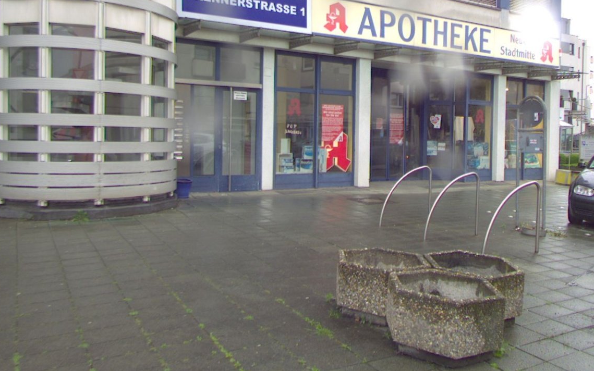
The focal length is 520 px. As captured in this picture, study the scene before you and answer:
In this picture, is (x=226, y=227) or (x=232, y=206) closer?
(x=226, y=227)

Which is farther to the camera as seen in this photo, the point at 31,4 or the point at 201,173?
the point at 201,173

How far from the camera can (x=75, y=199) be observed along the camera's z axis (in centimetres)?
771

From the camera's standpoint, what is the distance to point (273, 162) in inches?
454

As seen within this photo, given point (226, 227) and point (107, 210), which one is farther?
point (107, 210)

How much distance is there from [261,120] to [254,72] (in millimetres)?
1126

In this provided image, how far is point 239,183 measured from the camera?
1120cm

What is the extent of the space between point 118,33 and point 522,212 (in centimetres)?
787

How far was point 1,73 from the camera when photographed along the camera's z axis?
24.9 feet

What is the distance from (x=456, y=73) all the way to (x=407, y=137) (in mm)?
3793

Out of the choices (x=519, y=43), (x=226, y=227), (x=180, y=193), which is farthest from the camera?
(x=519, y=43)

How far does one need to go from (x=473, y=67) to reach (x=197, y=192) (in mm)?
8289

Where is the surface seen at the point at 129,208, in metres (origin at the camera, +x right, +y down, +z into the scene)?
(-2.49, 0.31, 7.93)

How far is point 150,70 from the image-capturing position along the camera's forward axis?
808 centimetres

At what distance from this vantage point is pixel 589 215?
821 centimetres

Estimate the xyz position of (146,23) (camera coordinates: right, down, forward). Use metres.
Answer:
(-2.30, -2.40, 7.96)

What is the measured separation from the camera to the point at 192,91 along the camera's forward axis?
10517 millimetres

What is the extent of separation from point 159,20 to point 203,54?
154 inches

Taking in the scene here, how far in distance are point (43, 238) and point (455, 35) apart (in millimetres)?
10981

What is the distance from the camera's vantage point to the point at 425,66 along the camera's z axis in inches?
550

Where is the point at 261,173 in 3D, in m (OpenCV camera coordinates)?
(-0.78, -0.25, 11.42)

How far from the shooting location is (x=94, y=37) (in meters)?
7.48

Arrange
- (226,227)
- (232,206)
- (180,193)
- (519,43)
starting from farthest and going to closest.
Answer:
(519,43) → (180,193) → (232,206) → (226,227)
